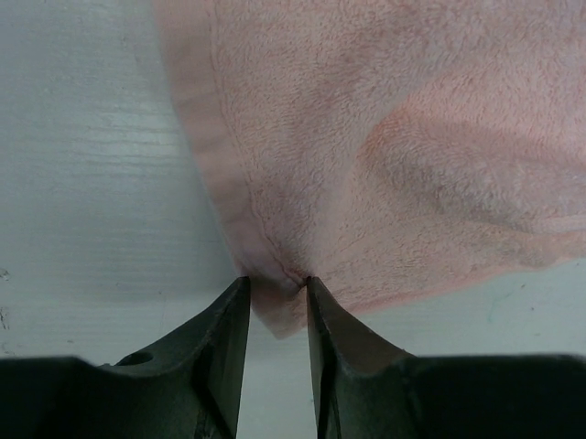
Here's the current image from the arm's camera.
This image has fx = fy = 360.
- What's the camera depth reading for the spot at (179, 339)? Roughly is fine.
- 0.08m, roughly.
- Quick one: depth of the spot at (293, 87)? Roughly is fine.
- The camera is 0.12m from the spot at (293, 87).
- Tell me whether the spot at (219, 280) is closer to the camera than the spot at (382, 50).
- nope
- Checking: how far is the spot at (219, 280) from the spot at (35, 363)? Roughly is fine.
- ~0.12m
